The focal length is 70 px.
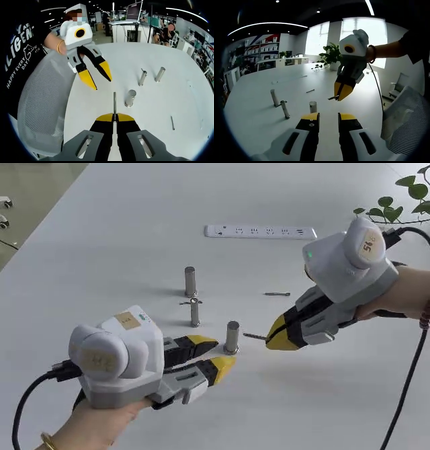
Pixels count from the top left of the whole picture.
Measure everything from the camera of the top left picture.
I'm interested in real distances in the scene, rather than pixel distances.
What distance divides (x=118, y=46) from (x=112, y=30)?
5.233 feet

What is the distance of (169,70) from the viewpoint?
27.7cm

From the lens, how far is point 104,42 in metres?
2.457

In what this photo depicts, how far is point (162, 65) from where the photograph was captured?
1.003ft

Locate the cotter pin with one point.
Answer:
(114, 102)

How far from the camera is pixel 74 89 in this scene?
251 millimetres

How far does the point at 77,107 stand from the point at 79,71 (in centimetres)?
13.4

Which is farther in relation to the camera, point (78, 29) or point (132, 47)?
point (132, 47)

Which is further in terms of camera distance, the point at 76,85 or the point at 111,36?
the point at 111,36

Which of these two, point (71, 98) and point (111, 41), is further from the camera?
point (111, 41)

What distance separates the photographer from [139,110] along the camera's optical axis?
18.5 centimetres

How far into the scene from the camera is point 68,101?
0.219m

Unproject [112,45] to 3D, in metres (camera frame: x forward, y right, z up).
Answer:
(0.480, 0.003, 0.273)

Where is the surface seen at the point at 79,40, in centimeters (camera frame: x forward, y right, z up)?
(14.4, -8.1, 10.3)

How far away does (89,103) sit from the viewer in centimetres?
21.3

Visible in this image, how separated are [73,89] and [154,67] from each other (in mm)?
382

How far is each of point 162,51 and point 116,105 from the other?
52.6 centimetres

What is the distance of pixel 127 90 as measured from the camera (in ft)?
0.764
